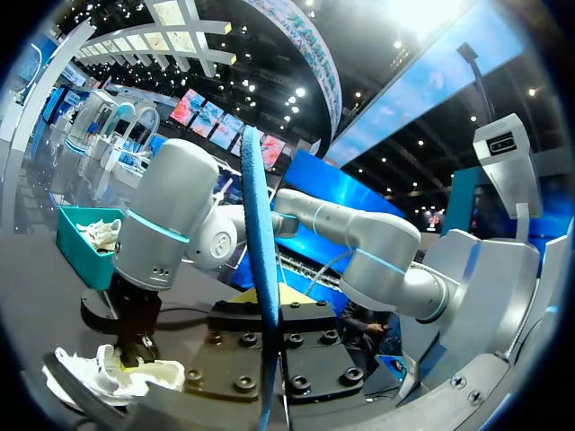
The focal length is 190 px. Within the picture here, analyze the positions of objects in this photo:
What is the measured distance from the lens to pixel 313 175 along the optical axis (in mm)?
2243

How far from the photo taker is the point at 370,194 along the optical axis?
2.232 meters

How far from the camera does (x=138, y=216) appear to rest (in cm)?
16.9

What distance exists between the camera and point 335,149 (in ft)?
17.438

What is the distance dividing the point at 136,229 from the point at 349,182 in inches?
91.89

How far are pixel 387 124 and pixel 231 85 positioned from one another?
4.528 meters

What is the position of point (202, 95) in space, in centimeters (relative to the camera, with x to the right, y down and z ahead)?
(-275.9, -419.6, 531.5)

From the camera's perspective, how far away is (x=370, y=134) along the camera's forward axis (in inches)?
160.92

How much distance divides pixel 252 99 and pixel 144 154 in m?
3.593

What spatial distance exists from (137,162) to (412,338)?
18.536ft

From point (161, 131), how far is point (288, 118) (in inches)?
171.79

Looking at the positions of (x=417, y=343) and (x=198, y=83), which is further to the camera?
(x=198, y=83)

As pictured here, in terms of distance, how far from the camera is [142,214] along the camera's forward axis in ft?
0.560

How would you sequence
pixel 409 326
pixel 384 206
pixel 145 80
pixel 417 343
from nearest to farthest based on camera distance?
pixel 417 343 < pixel 409 326 < pixel 384 206 < pixel 145 80

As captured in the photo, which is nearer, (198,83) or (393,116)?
(393,116)

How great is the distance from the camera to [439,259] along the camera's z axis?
0.376m

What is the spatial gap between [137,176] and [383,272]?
525.5 centimetres

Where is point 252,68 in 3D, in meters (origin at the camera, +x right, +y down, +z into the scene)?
(-0.717, -3.714, 3.744)

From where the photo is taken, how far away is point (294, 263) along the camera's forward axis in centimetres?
243.6

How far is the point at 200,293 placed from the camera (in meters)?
0.746

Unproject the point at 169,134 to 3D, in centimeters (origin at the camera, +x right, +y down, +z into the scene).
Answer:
(-382.4, -276.4, 527.5)

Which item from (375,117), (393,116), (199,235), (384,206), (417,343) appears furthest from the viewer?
(375,117)

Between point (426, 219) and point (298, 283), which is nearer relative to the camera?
point (298, 283)
